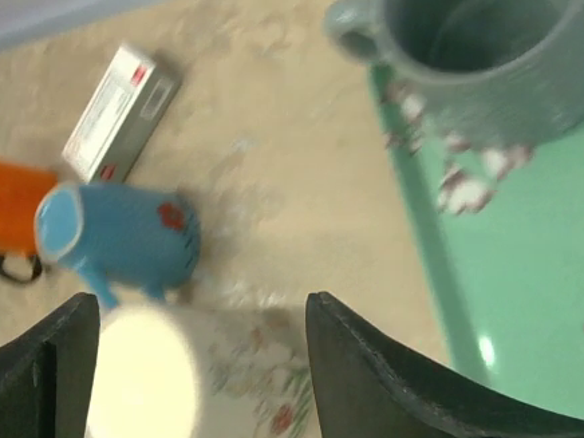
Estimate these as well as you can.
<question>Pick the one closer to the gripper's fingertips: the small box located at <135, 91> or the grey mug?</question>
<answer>grey mug</answer>
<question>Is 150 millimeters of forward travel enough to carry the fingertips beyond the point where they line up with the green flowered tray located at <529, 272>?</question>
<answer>yes</answer>
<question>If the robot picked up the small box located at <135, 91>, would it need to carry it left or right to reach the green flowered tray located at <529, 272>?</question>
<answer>right</answer>
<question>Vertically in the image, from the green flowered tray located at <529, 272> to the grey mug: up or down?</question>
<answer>up</answer>
